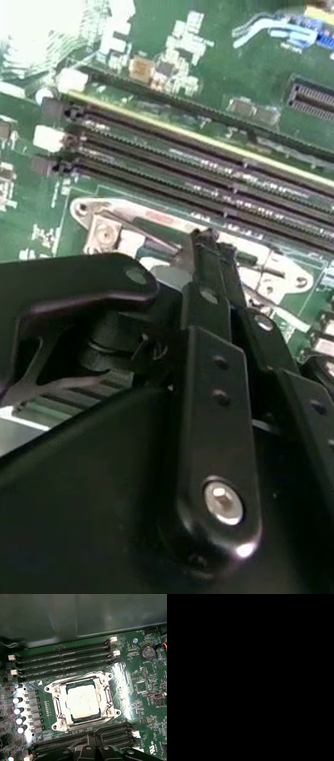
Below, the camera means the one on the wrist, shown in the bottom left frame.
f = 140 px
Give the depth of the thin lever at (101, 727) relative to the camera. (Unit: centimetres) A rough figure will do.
Around 20 cm.

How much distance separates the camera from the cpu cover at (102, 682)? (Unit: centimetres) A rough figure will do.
Around 20 cm.

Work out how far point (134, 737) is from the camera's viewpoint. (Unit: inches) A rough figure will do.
Around 7 in.

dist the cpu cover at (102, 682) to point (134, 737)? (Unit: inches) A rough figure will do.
Around 3 in.

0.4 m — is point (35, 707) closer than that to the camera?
Yes.

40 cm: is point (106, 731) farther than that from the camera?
No.

